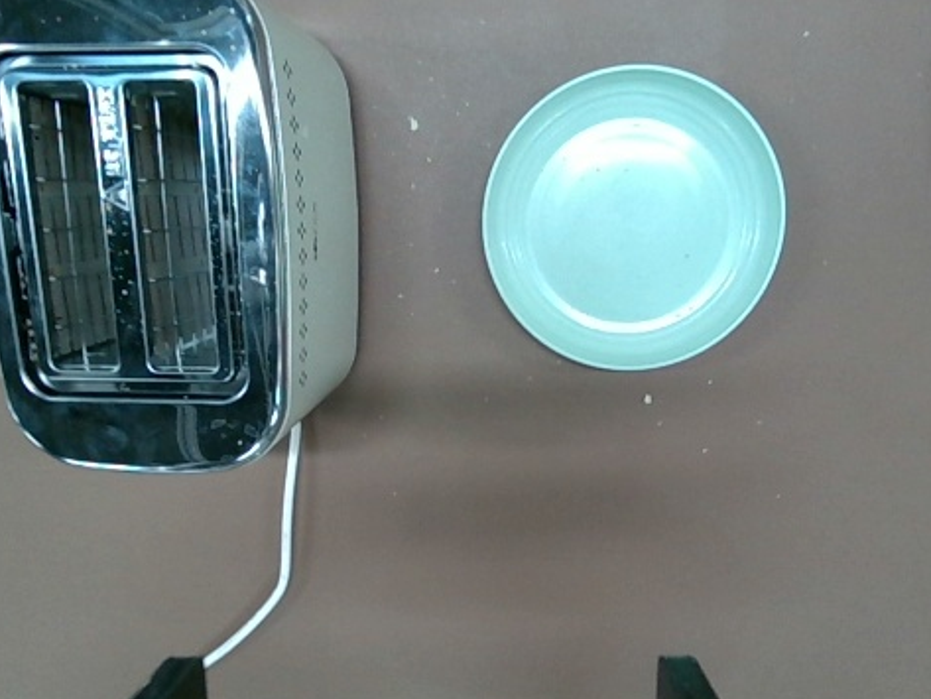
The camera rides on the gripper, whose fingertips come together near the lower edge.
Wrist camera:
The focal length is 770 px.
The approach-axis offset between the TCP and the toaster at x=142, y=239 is 22.0 centimeters.
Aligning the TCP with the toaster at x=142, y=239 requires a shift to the left.
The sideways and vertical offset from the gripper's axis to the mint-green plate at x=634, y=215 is 11.3 centimeters right and 14.5 centimeters up.
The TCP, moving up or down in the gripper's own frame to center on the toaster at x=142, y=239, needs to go 11.5 centimeters up.
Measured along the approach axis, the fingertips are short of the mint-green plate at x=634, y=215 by 37.0 centimeters.
